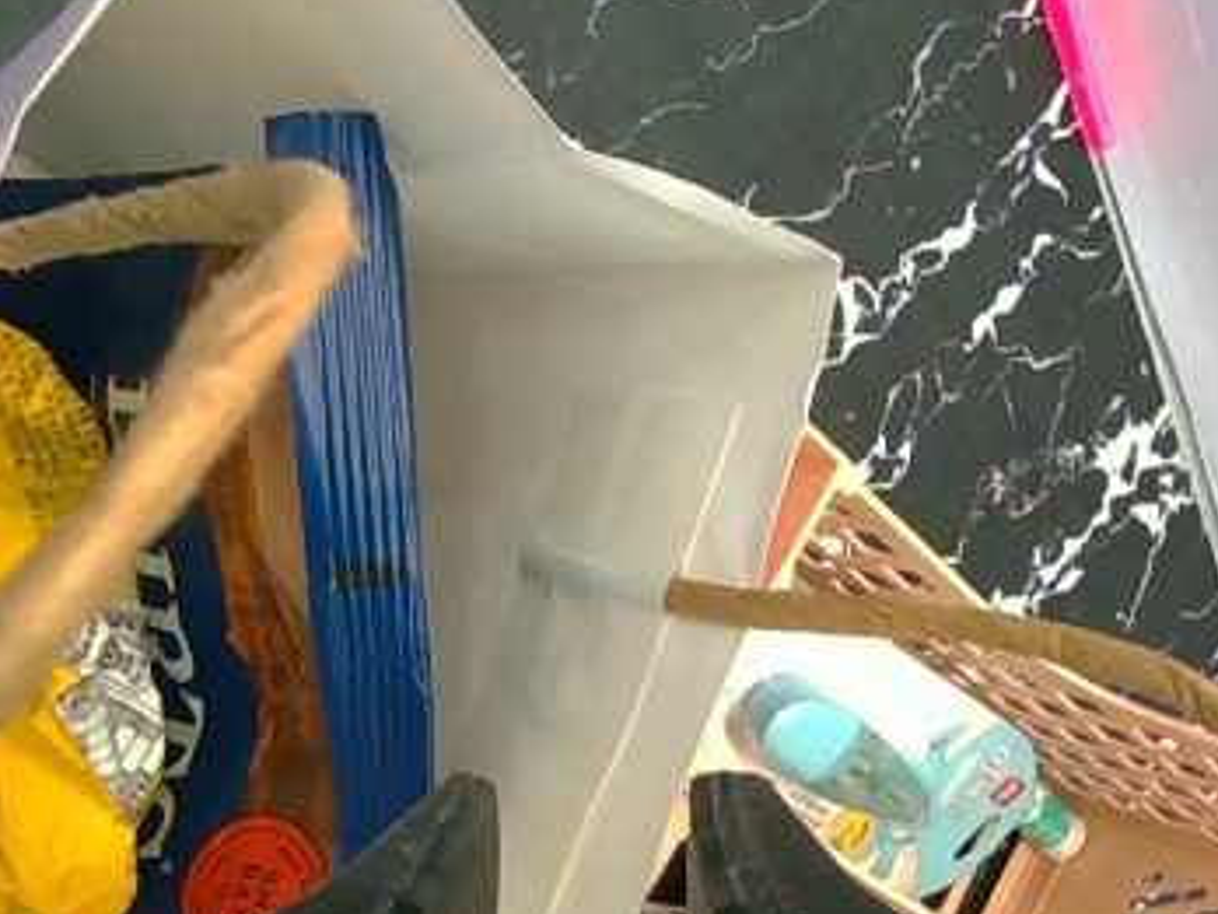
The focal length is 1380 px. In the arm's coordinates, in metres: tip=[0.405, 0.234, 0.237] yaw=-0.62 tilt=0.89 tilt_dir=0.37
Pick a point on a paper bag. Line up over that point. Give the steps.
Paper bag: pixel (617, 330)
Where the gripper would land: (410, 714)
Offset right in the picture ≈ 0.029 m
Offset up in the picture ≈ 0.052 m
Picture right, in the arm's axes = (cos(yaw), sin(yaw)) = (cos(-0.62), sin(-0.62)) = (0.814, -0.581)
Picture up, in the arm's axes = (-sin(yaw), cos(yaw)) = (0.581, 0.814)
Move = offset right × picture right + offset up × picture up = 0.029 × (0.814, -0.581) + 0.052 × (0.581, 0.814) = (0.054, 0.025) m
Goal = tip + move = (0.405, 0.234) + (0.054, 0.025) = (0.459, 0.259) m
Distance to move = √(0.054² + 0.025²) = 0.060 m
Lined up before moving (within 0.02 m)? 0.060 ≥ 0.02, so no
